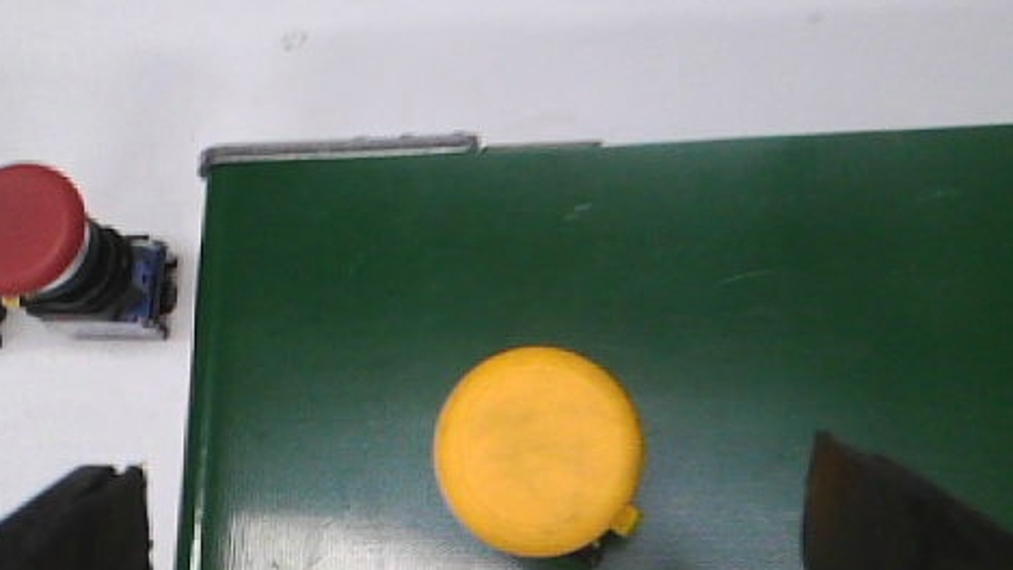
From the camera's view, the space between the red button at pixel (18, 236) and the yellow button at pixel (541, 435) lies on which side of the yellow button at pixel (541, 435), right or left?
Options: right | left
left
If you average the pixel positions of the yellow button at pixel (541, 435) and the red button at pixel (18, 236), is the result to the left or right of the yellow button at pixel (541, 435)?
Options: right | left
left
